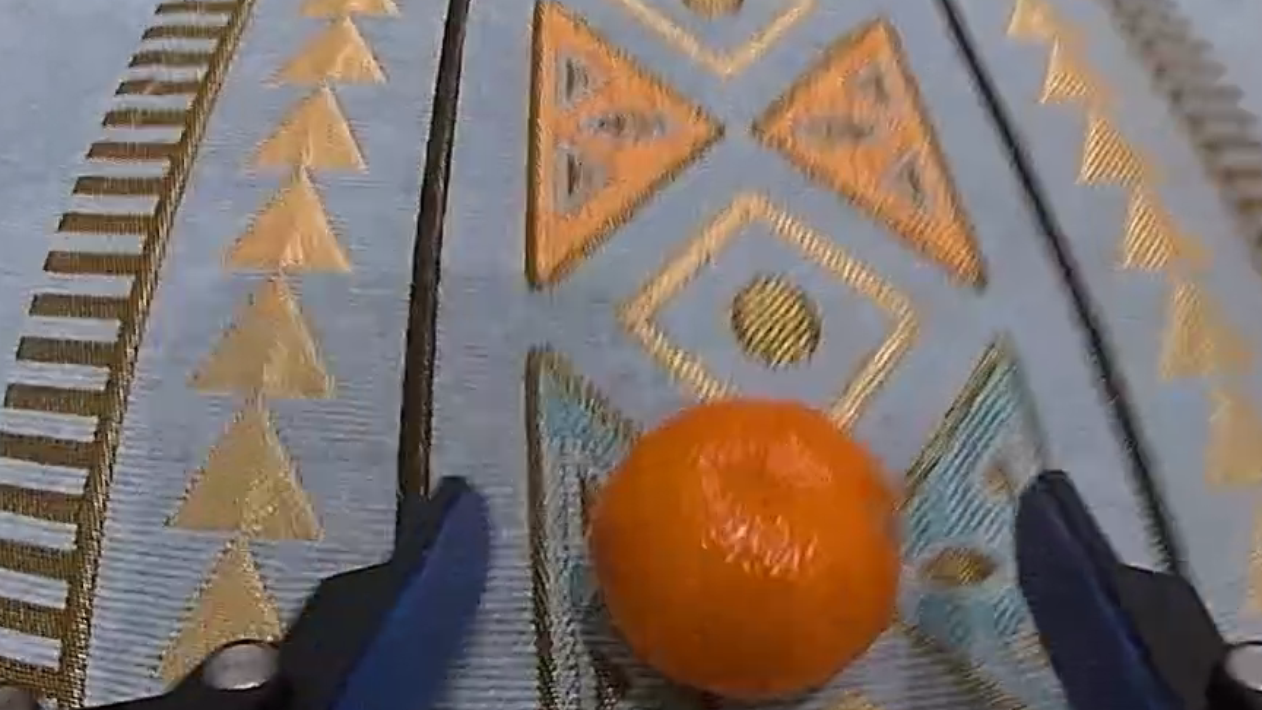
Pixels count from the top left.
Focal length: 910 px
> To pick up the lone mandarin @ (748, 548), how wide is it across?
I'd put it at 4.1 cm.
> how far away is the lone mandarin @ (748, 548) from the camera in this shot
Its depth is about 10.5 cm.
